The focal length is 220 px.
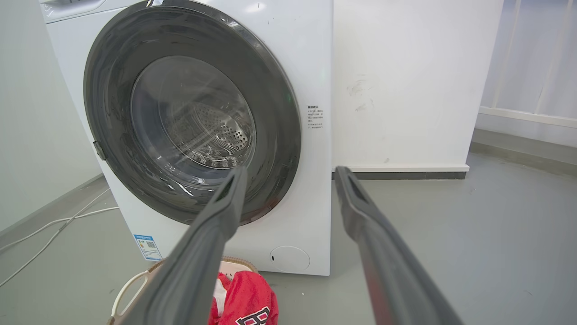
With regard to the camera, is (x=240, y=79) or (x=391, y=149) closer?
(x=240, y=79)

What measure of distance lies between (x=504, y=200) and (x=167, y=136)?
1.298 m

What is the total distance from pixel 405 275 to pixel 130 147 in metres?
0.618

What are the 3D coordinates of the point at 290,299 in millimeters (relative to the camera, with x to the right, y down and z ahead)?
(13, 391, 615)

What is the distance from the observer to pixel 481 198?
3.046ft

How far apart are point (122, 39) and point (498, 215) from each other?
1291mm

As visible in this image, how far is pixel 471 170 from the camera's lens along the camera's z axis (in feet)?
3.732

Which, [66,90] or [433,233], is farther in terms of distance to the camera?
[66,90]

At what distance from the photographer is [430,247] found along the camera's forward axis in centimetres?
73.6

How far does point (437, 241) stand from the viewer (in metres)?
0.754

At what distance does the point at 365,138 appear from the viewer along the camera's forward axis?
3.505ft

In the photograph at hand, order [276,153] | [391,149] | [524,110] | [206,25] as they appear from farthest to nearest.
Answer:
[524,110] → [391,149] → [276,153] → [206,25]

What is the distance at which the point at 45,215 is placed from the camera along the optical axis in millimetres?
1012

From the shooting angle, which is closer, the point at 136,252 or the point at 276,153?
the point at 276,153

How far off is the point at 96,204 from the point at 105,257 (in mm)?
496

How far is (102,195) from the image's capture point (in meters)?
1.217

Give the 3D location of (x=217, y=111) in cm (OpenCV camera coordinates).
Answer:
(-15.7, -11.2, 50.4)

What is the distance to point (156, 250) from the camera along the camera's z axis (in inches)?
27.63

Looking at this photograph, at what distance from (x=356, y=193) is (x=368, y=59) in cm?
98.7

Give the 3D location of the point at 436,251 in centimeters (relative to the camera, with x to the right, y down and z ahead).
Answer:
(49.7, 30.2, 71.8)

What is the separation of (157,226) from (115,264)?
1.018 ft

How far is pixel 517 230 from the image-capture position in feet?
2.461

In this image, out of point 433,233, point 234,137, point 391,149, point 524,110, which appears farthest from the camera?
point 524,110
